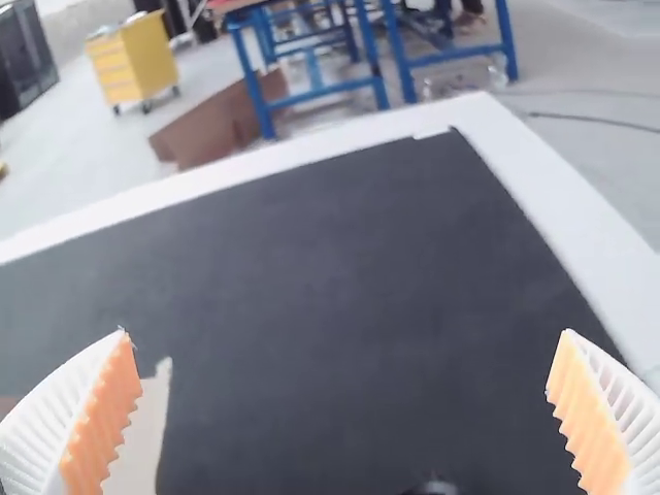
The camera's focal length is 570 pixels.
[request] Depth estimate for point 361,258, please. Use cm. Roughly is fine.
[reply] approx. 69 centimeters
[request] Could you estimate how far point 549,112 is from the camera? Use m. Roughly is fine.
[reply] approx. 2.36 meters
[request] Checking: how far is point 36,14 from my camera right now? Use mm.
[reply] approx. 4650 millimeters
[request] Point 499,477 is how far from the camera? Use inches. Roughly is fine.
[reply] approx. 16 inches
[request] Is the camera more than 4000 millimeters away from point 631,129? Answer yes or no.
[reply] no
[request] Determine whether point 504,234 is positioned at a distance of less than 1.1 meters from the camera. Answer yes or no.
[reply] yes
